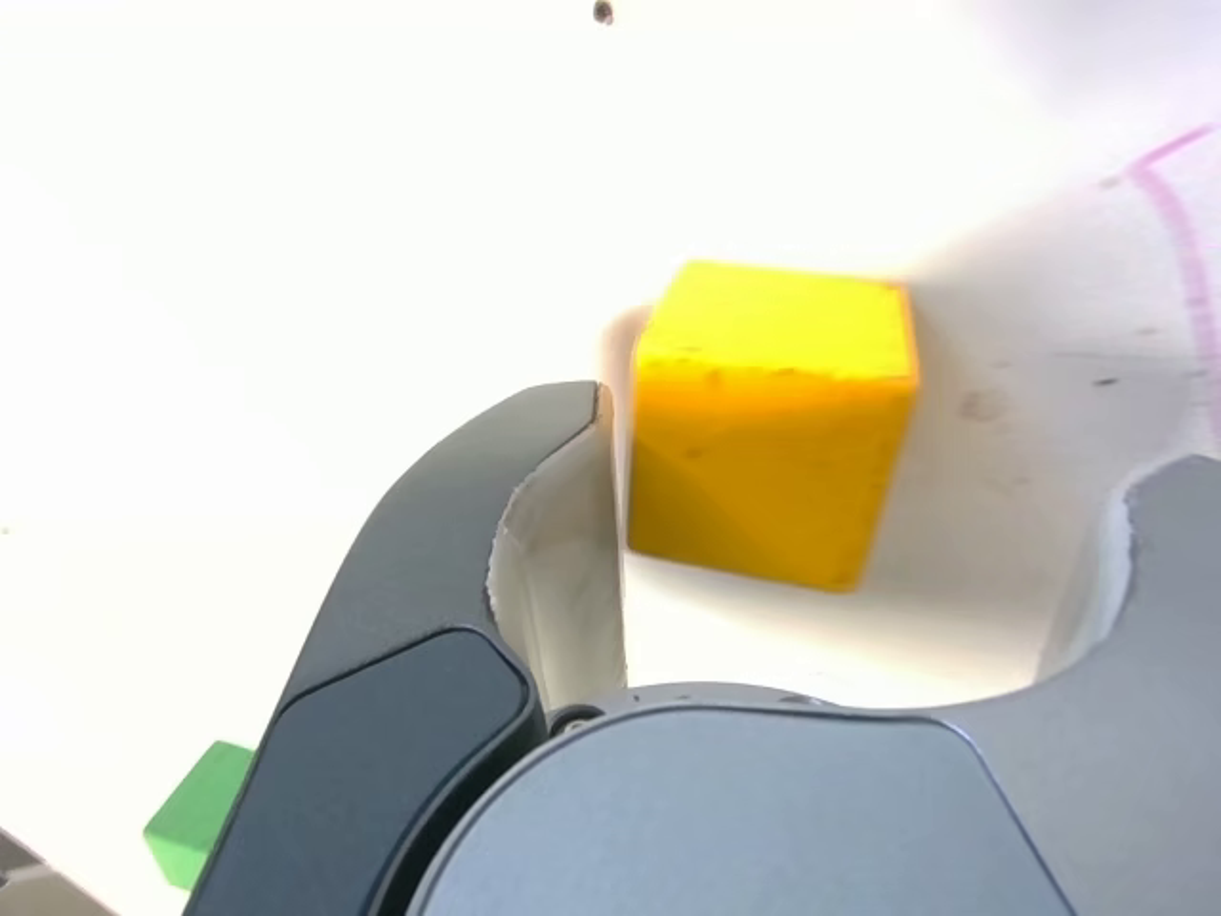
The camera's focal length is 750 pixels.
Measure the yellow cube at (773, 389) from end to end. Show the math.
True span ≈ 5.3 cm
Edges: (741, 572), (794, 271)
Span in the image = √((794 − 741)² + (572 − 271)²) = 306 px
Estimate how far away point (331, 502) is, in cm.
20.1
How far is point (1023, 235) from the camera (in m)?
0.120
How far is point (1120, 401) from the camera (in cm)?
13.1
